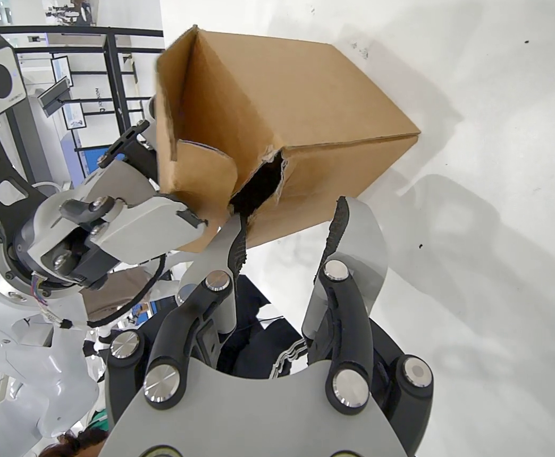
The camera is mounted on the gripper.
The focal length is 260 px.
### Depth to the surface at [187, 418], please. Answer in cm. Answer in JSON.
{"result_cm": 5.3}

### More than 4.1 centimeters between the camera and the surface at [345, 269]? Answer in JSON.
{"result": true}

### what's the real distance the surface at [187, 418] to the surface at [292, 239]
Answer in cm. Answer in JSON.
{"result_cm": 19.0}

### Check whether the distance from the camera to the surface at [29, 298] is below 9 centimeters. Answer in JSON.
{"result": false}

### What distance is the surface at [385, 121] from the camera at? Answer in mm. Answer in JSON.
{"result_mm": 113}

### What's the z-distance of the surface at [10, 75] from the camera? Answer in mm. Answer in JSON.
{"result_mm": 124}

